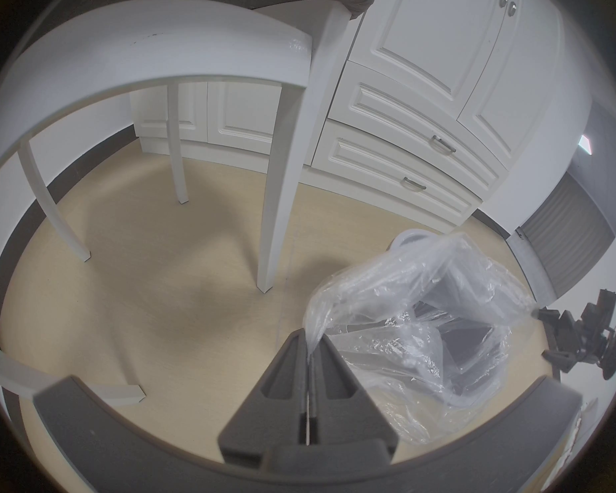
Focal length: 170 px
point (255, 359) distance from lens ... 0.268 meters
point (187, 345) distance from lens ... 0.245 meters
point (202, 168) distance from lens ... 0.562 meters
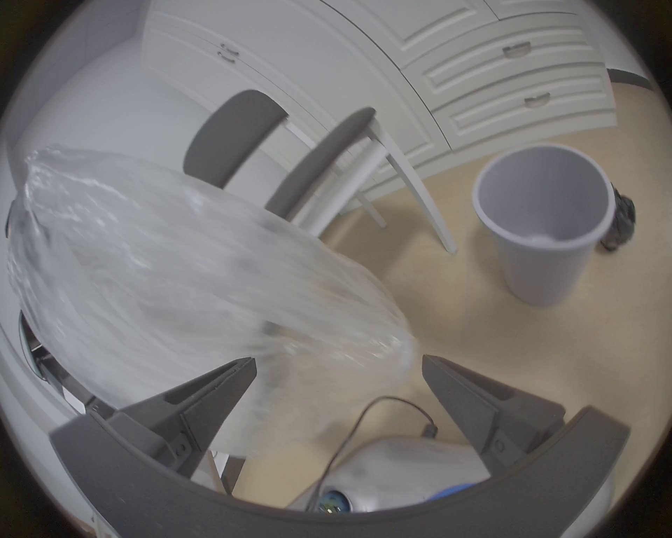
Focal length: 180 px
point (222, 170) distance from lens ... 0.487 meters
point (485, 193) distance from lens ... 0.250 meters
point (365, 233) distance from lens ... 0.903 meters
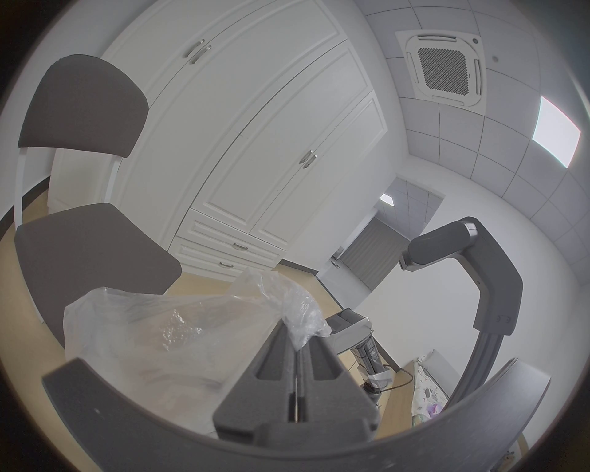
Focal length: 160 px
point (418, 285) distance from lens ... 1.742 meters
point (414, 353) distance from lens ... 1.426 meters
point (317, 220) distance from lens ... 2.101 meters
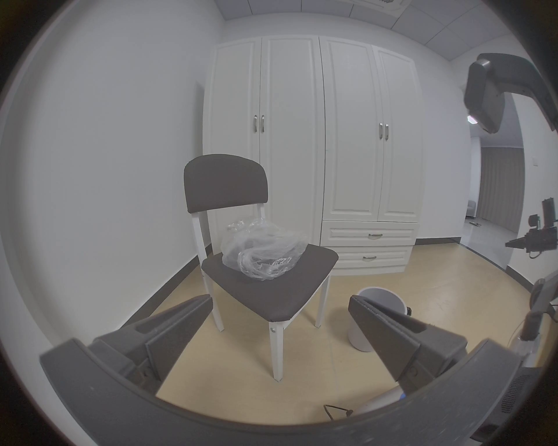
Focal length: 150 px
point (296, 157) distance from lens ... 0.861 meters
point (230, 238) distance from lens ... 0.434 meters
point (314, 235) distance from lens ... 0.998 meters
